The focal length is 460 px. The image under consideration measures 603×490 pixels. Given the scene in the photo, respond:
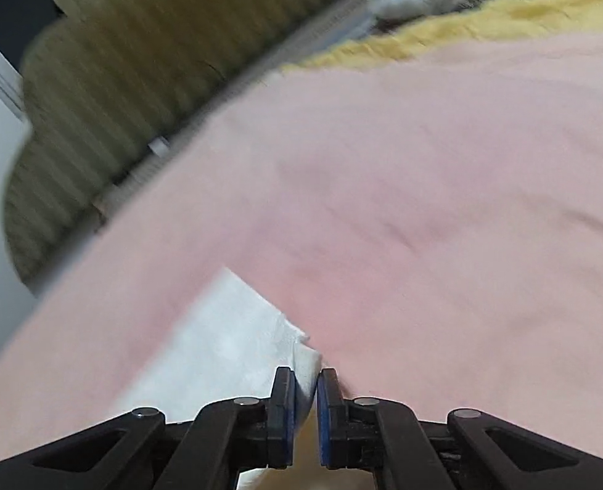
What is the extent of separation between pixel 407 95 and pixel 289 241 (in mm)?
192

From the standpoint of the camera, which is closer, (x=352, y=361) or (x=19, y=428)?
(x=352, y=361)

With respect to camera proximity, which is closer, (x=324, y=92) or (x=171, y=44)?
(x=324, y=92)

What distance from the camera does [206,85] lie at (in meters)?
1.453

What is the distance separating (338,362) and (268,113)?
0.505 meters

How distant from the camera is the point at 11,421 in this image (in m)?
0.475

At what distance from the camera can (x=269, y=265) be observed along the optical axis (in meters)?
0.340

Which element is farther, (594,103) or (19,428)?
(19,428)

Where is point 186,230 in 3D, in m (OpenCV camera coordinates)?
(-0.130, -0.017, 0.512)

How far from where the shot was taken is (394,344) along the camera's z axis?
205 mm

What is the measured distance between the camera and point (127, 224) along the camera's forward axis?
726 millimetres

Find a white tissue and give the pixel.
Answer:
(243, 344)

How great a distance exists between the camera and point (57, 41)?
48.24 inches

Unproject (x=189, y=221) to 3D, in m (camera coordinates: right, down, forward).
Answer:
(-0.129, -0.028, 0.522)

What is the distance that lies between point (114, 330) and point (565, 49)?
0.496 metres

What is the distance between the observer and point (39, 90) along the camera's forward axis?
124.6cm

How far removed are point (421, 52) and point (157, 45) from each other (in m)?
1.115

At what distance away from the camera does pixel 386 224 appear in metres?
0.287
